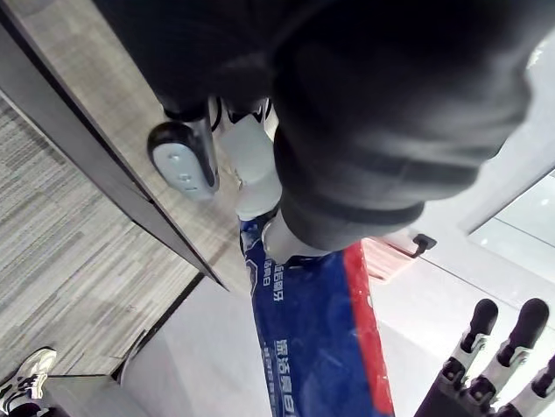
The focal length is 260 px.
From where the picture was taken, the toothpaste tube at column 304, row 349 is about 8.3 centimetres away.
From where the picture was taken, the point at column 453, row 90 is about 4.3 centimetres away.
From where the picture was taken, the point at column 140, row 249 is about 124.7 centimetres away.
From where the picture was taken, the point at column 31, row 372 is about 101.6 centimetres away.
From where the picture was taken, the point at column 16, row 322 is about 88.3 centimetres away.
